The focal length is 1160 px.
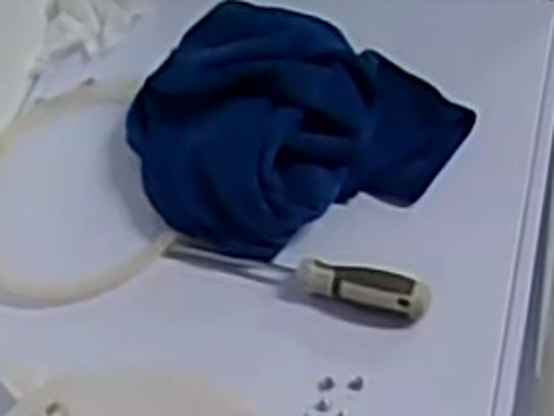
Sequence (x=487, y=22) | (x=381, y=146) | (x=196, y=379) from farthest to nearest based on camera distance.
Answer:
(x=487, y=22), (x=381, y=146), (x=196, y=379)

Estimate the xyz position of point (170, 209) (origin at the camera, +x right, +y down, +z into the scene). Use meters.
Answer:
(-0.074, 0.001, 0.818)

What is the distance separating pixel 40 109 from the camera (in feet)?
3.036

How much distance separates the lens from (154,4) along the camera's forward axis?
97.1cm

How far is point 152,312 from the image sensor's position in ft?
2.612

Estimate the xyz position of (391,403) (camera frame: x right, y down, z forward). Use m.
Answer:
(0.071, 0.121, 0.721)

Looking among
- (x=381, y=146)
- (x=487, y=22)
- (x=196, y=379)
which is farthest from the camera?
(x=487, y=22)

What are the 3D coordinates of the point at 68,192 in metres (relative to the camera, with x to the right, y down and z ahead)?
(-0.148, -0.012, 0.837)

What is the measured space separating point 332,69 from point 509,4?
7.69 inches

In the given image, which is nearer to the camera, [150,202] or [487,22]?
[150,202]

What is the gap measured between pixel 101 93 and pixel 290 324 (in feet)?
0.904

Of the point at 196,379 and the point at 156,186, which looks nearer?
the point at 196,379

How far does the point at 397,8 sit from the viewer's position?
872mm

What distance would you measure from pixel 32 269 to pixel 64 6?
0.258 m

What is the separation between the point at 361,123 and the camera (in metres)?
0.802

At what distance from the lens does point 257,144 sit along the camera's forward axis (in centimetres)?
78.2

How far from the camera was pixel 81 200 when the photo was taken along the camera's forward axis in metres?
0.837

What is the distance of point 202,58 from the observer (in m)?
0.830

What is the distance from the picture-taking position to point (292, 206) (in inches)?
30.93

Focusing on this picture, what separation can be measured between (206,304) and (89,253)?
0.094m

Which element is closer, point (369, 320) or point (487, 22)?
point (369, 320)

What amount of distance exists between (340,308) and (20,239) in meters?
0.232

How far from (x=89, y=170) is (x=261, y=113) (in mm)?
138
